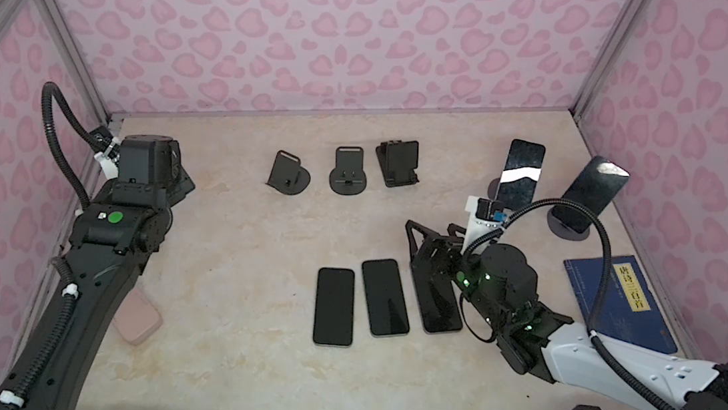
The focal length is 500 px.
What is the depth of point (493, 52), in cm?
113.9
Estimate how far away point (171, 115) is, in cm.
124.0
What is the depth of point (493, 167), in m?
1.14
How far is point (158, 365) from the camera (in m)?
0.85
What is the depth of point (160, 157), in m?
0.60
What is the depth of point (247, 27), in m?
1.08
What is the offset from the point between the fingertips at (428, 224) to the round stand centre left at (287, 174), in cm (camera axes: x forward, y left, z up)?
19.5, 25.3, 7.8
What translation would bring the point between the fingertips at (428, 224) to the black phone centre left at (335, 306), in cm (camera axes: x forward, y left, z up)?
5.9, 15.7, -15.8
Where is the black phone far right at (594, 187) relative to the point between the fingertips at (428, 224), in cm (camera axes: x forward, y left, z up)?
8.9, -33.4, 5.7
